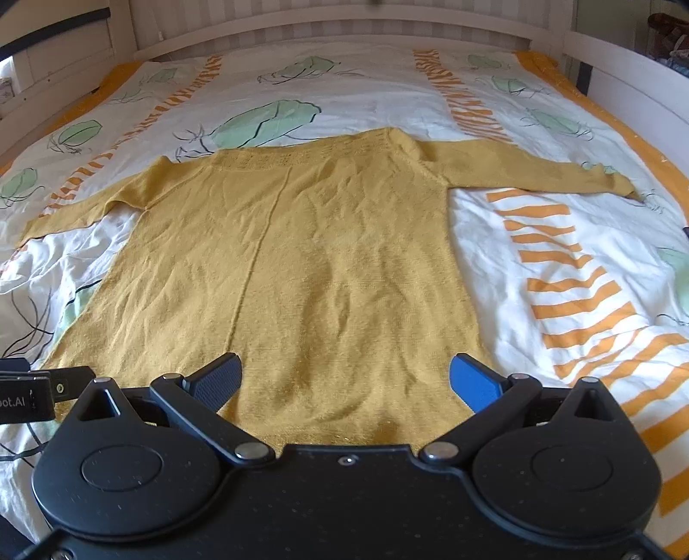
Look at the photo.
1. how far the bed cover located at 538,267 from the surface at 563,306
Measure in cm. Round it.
About 5 cm, straight-line.
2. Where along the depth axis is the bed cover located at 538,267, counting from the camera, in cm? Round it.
Its depth is about 26 cm.
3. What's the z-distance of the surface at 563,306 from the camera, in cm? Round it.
About 23 cm.
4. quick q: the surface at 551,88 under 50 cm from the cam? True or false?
False.
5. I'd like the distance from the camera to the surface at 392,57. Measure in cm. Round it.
91 cm from the camera.
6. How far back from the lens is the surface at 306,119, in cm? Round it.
Depth: 55 cm.
